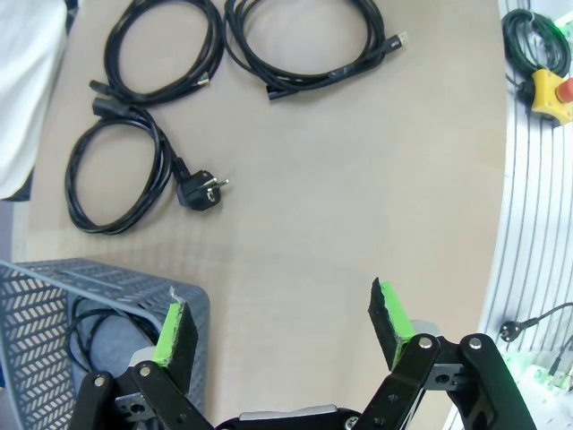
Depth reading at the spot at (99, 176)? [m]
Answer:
0.344
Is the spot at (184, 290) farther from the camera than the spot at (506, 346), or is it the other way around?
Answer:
spot at (506, 346)
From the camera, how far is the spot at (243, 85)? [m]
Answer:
0.328
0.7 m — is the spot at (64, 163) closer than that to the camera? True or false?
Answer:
True
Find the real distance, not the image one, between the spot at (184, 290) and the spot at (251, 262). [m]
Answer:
0.074
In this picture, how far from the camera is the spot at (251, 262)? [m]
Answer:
0.329
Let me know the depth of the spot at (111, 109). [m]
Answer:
0.306
